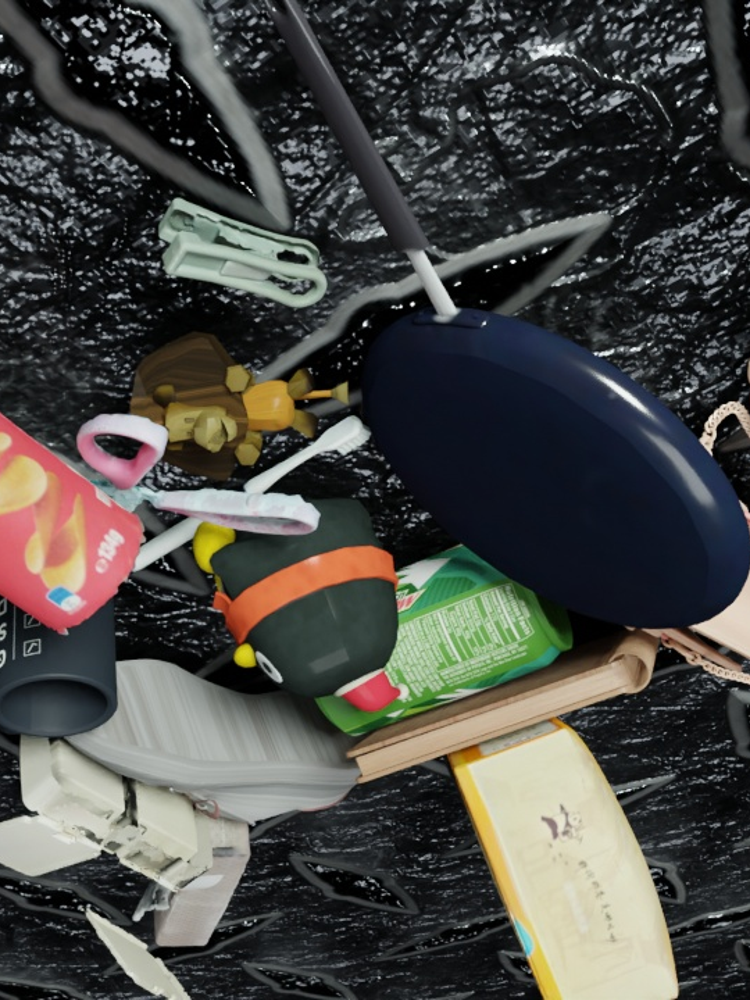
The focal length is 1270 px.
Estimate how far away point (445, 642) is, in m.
0.710
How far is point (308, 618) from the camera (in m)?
0.639
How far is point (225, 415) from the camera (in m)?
0.561
